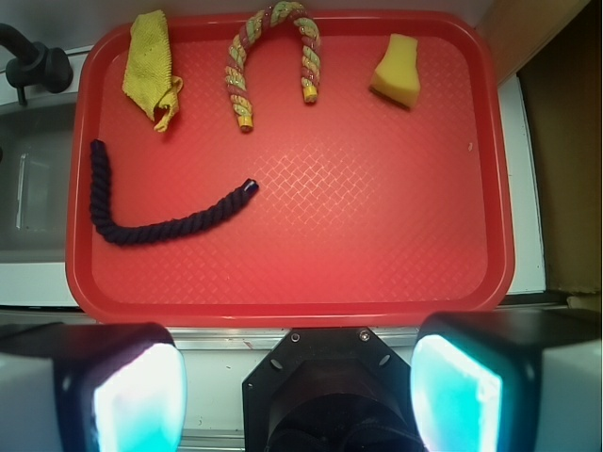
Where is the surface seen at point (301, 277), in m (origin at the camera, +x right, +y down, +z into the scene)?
(0.013, 0.043, 0.284)

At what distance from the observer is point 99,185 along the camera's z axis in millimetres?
285

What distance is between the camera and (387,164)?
292 mm

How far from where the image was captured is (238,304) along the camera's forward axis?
0.283 meters

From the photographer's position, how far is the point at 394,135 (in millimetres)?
294

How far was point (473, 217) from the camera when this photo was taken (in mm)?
286

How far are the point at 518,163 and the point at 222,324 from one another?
32.4 centimetres

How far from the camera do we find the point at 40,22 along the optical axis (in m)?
0.280

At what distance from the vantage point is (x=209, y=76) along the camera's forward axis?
30.6 centimetres

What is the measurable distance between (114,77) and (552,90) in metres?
0.431

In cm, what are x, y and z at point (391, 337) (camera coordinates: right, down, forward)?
(9.6, 9.8, 28.1)

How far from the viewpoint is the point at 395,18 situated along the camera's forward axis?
29.2 cm

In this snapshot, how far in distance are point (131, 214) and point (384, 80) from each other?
269 millimetres

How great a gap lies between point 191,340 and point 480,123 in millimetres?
345

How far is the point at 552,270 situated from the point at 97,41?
1.721ft

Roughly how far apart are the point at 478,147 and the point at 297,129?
0.177 m

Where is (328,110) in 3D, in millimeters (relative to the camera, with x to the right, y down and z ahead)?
(40, -116, 298)

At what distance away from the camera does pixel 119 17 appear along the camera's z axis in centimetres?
29.1
